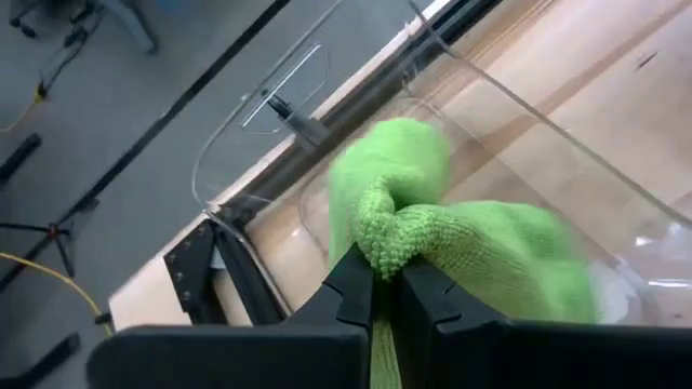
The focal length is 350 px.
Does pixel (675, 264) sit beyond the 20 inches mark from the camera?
no
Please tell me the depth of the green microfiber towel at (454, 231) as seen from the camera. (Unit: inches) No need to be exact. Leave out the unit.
4
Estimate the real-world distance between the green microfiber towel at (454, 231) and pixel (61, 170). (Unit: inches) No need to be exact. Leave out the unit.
106
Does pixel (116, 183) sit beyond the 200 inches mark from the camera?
no
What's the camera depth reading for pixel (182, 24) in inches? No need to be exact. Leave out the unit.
76
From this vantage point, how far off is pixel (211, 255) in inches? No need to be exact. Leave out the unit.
12
